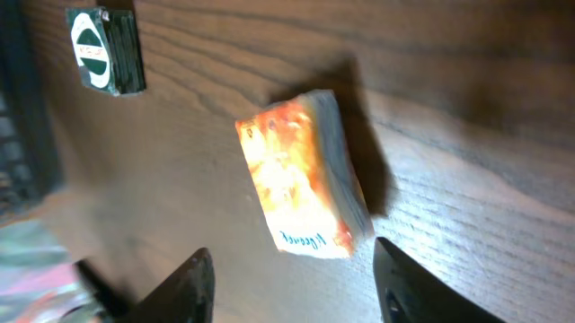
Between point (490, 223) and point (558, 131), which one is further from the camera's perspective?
point (490, 223)

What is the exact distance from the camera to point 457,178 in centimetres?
11.8

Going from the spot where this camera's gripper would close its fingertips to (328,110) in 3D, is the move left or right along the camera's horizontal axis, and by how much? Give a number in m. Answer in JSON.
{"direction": "right", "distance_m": 0.019}

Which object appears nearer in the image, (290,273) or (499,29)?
(499,29)

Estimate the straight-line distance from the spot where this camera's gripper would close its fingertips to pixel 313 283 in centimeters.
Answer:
10.8

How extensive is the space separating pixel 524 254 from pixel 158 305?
0.13 meters

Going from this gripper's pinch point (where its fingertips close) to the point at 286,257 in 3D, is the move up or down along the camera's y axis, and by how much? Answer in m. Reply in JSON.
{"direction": "down", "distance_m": 0.032}

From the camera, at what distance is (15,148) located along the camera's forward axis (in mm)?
400

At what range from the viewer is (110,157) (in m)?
0.33

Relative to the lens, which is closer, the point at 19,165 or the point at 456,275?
the point at 456,275

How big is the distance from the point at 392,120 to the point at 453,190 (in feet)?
0.13

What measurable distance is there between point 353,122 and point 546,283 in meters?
0.10

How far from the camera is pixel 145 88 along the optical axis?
23.9 centimetres

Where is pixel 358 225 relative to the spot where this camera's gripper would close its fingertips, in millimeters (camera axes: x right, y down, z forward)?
(33, -6, 35)

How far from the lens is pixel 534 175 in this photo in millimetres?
103

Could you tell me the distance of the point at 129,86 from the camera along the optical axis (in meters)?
0.23

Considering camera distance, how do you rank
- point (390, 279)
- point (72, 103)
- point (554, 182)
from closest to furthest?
point (390, 279) → point (554, 182) → point (72, 103)

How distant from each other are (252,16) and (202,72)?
0.06 m

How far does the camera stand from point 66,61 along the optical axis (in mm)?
321

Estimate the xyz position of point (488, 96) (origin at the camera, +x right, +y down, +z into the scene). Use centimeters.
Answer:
(7.3, -2.3, 10.4)

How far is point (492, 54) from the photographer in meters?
0.10

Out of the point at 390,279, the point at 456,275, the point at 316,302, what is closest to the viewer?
the point at 390,279

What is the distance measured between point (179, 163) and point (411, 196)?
185 mm

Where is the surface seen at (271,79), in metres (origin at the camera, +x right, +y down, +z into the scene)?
(-0.007, -0.044, 0.159)

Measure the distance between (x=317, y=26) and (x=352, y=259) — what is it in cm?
12.4

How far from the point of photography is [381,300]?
0.09 m

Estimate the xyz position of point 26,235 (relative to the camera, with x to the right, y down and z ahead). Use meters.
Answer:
(-0.727, 0.212, 0.813)
